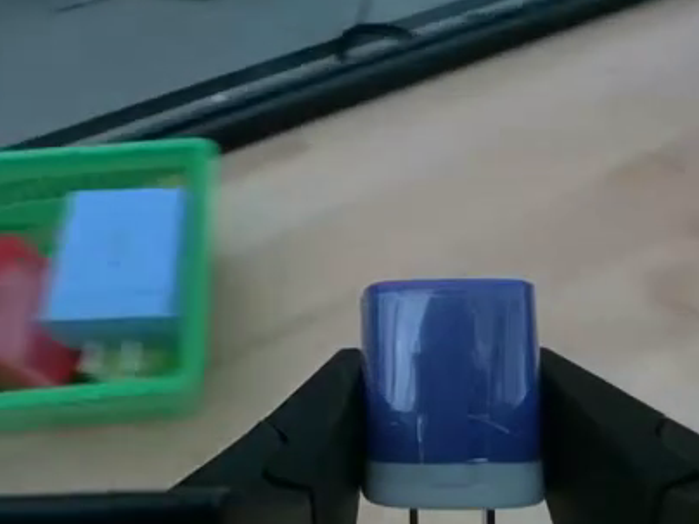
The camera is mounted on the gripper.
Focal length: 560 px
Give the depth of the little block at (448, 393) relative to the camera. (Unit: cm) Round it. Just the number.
8

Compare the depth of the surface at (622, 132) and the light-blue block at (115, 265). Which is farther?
surface at (622, 132)

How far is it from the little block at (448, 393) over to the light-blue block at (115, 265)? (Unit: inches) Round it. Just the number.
6

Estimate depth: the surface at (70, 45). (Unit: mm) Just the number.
1824

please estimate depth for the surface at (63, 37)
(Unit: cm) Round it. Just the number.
186

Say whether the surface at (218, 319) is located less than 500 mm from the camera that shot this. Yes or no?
Yes.

